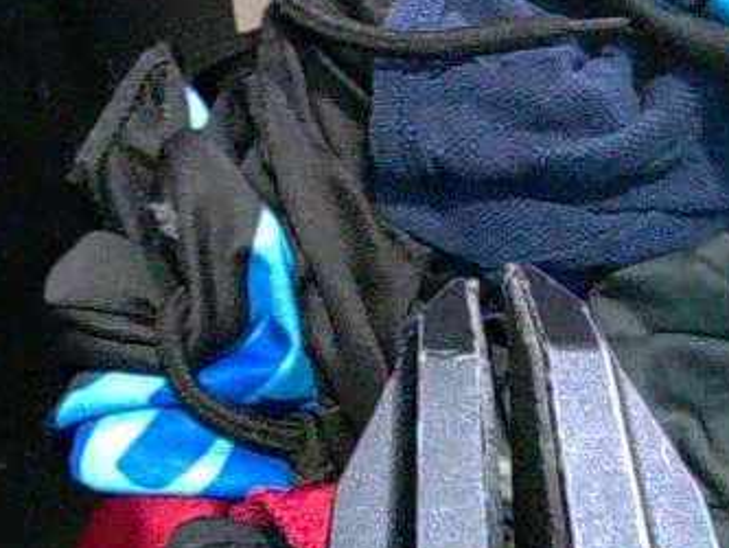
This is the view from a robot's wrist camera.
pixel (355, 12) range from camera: 20.1 cm
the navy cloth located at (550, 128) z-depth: 18.4 cm
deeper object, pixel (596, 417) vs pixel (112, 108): pixel (112, 108)
